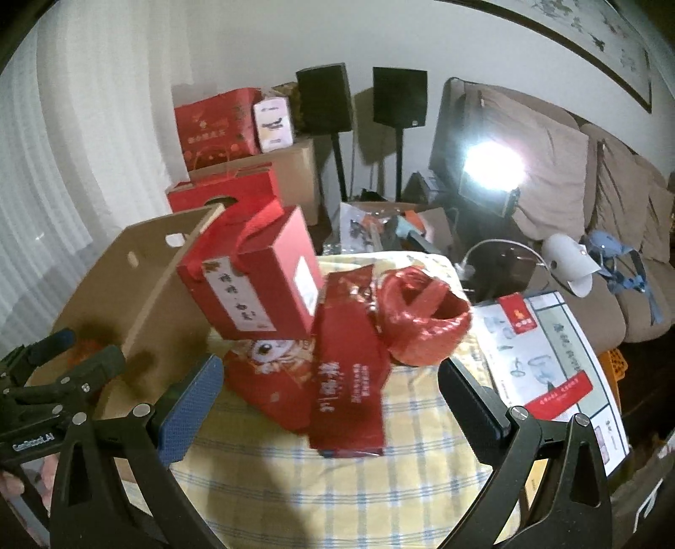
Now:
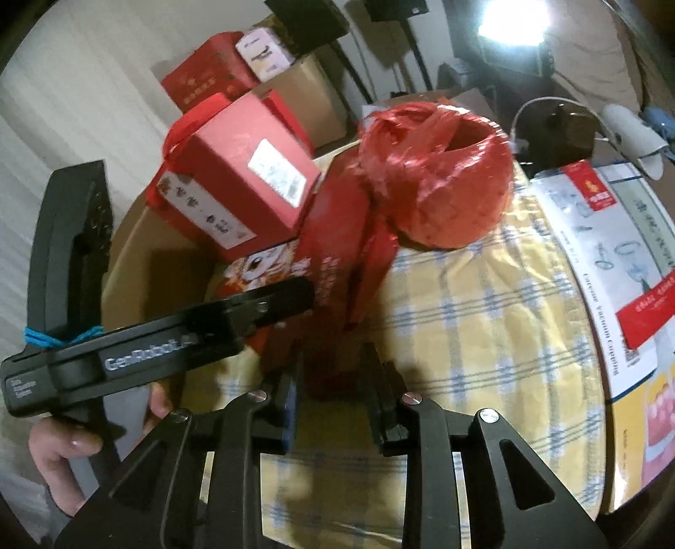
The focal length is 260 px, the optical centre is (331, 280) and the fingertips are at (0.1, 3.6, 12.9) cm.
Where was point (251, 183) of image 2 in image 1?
[294, 295]
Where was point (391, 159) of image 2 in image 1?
[405, 314]
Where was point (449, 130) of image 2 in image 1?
[440, 299]
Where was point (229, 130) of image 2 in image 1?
[288, 247]
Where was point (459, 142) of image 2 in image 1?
[443, 307]
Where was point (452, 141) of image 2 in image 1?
[439, 306]
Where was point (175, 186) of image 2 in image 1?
[223, 272]
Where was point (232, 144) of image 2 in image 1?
[290, 262]
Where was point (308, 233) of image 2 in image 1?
[328, 343]
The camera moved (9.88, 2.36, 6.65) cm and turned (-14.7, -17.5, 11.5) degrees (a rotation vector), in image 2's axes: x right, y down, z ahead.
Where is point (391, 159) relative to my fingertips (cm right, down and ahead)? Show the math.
Match in image 1: (405, 314)
Lens distortion: noticeable, but triangulation still works here
Corrected for the turn = (405, 314) rotated by (14.7, 17.5, -11.5) degrees = (502, 220)
Shift in x = 502 - 391 = 111 px
Pixels from centre = 502 - 331 = 171 px
Depth = (focal length × move right - pixels from centre × move ahead) / shift = (260 × 9.88 - 171 × 6.65) / 111 = (2568.8 - 1137.15) / 111 = 1431.65 / 111 = 12.9 cm
Right of the camera ≈ 3.3 cm
Down from the camera ≈ -6.6 cm
Offset = (right, down, depth) - fingertips = (3.3, -6.6, 12.9) - (0.1, 3.6, 12.9) = (3.2, -10.2, 0.0) cm
Between the fingers? no
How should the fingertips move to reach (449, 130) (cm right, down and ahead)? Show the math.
Match in image 1: (440, 299)
Lens distortion: too large to triangulate
Estimated depth ≈ 12.2 cm
Right of the camera ≈ 6.9 cm
Down from the camera ≈ -8.7 cm
Offset = (right, down, depth) - fingertips = (6.9, -8.7, 12.2) - (0.1, 3.6, 12.9) = (6.8, -12.3, -0.7) cm
Between the fingers? no
